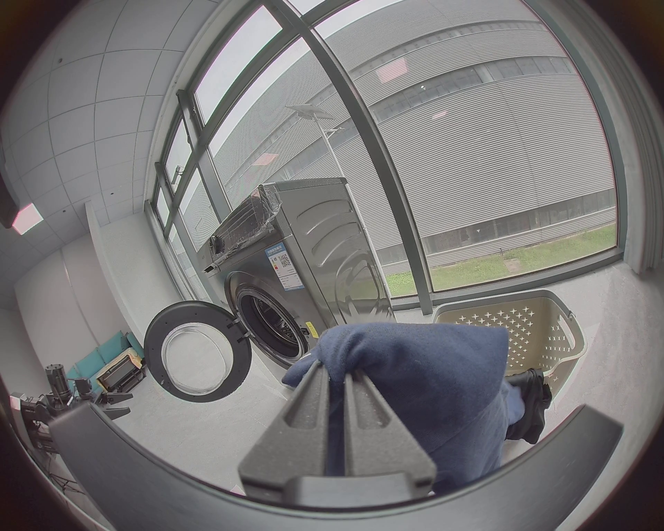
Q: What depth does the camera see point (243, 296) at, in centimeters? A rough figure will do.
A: about 61 centimeters
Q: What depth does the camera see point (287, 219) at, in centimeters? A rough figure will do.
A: about 37 centimeters
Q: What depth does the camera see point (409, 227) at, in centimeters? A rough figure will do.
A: about 82 centimeters
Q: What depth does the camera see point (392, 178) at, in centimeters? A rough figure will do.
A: about 76 centimeters
